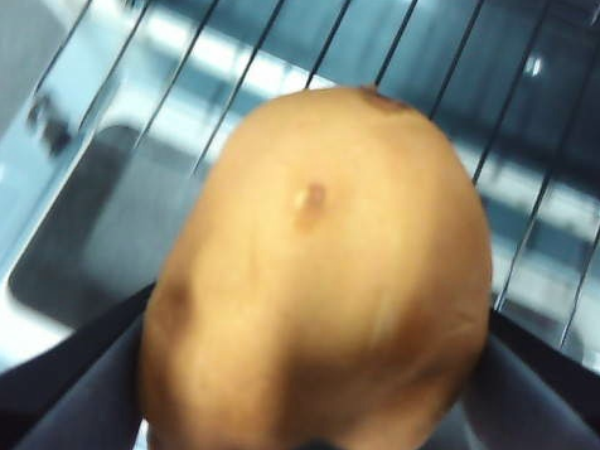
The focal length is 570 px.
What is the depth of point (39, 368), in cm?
8.8
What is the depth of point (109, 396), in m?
0.095
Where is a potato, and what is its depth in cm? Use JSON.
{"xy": [320, 289], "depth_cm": 7.9}
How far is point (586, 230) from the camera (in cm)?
26.4
